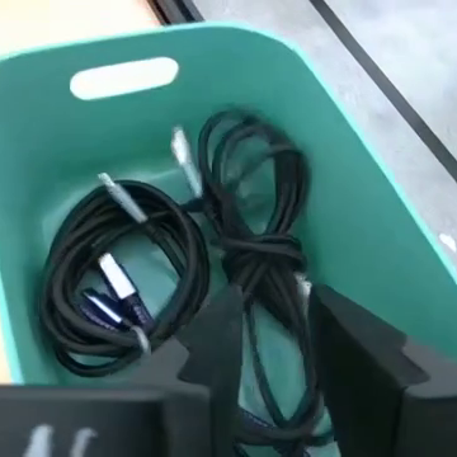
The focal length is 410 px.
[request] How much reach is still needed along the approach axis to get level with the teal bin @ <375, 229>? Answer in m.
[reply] The teal bin @ <375, 229> is 0.055 metres ahead.
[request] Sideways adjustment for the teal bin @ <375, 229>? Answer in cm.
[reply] For the teal bin @ <375, 229>: 4.5 centimetres right.
